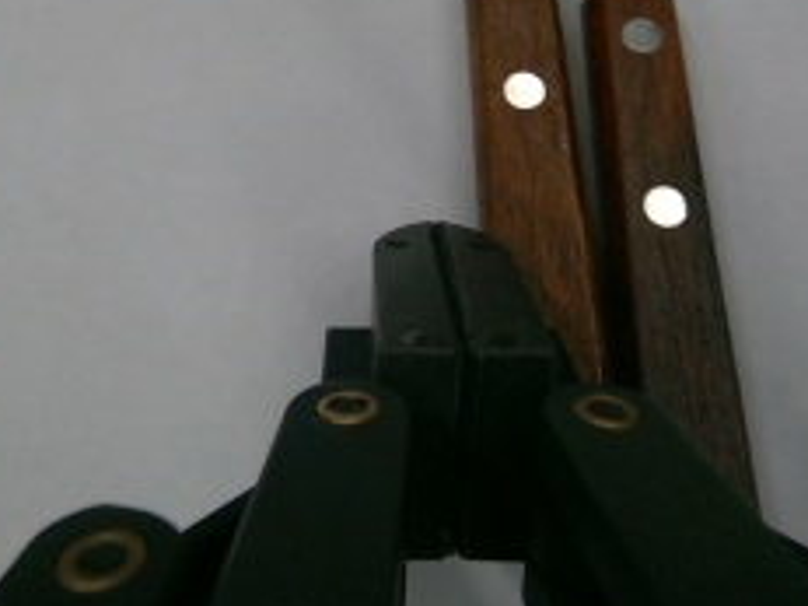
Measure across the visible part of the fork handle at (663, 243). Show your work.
Real span: about 1.4 cm
Edge pixels: (608, 253), (711, 235)
Apparent span = sqrt((711 - 608)^2 + (253 - 235)^2) = 105 px
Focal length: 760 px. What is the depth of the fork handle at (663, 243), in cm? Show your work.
Depth = focal length * real span / apparent span = 760 * 1.4 / 105 = 10.1 cm
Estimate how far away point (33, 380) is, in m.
0.112
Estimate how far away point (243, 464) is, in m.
0.106
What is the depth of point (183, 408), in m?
0.109
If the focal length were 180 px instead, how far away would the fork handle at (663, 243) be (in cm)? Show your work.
Depth = focal length * real span / apparent span = 180 * 1.4 / 105 = 2.4 cm
